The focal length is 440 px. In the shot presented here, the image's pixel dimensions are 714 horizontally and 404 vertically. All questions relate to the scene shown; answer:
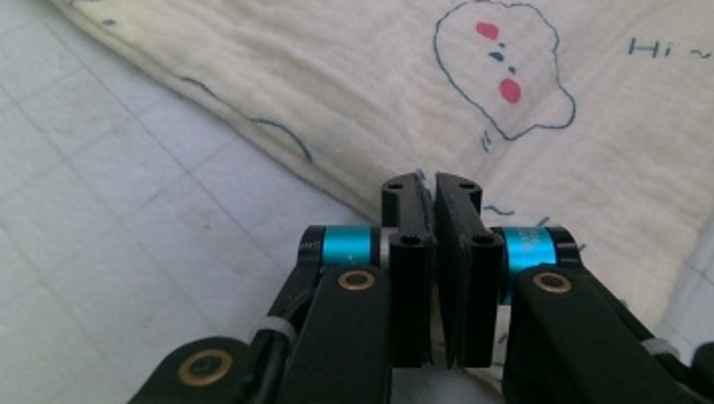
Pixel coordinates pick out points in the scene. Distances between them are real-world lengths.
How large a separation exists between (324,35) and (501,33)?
62 mm

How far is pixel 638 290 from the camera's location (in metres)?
0.113

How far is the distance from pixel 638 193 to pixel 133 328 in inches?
5.56

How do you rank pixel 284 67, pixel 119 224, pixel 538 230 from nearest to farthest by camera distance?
pixel 538 230 → pixel 119 224 → pixel 284 67

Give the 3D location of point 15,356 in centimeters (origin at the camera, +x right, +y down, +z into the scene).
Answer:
(-7.3, 3.3, 9.8)

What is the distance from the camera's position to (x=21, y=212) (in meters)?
0.111

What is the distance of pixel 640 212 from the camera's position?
124 millimetres

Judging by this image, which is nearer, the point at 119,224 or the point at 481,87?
the point at 119,224

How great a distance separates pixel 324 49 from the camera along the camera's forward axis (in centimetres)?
14.0

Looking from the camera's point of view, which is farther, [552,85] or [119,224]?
[552,85]

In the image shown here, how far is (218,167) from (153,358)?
0.160 ft

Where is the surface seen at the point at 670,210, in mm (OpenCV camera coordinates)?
(95, 2, 125)

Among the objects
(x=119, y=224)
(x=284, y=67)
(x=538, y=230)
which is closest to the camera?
(x=538, y=230)

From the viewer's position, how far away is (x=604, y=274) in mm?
115

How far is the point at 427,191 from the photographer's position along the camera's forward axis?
9.9cm

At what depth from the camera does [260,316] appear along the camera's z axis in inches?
4.13

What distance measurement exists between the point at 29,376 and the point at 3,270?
0.085 feet

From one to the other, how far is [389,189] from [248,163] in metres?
0.046

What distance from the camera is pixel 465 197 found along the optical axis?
8.9cm

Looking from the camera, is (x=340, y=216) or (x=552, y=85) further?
(x=552, y=85)

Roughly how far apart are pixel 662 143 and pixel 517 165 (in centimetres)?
5.3

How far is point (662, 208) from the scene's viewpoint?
0.410 feet

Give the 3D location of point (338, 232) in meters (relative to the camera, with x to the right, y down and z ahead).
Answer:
(-0.003, 0.006, 0.086)
